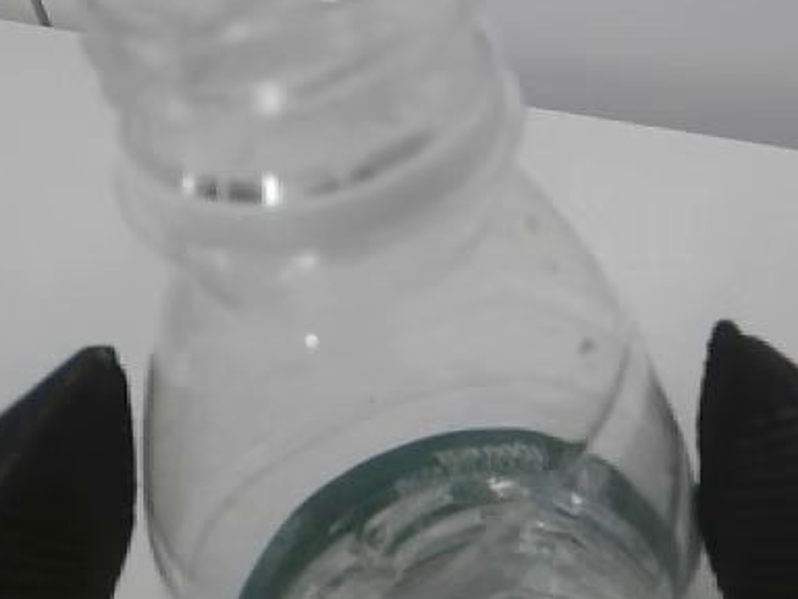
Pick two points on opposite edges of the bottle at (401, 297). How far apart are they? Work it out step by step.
True size ≈ 12.9 cm
Edges: (161, 329), (600, 271)
Size in pixels = √((600 - 161)² + (329 - 271)²) = 443 px
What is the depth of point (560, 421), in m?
0.249
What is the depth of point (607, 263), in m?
0.290
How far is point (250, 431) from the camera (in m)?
0.264
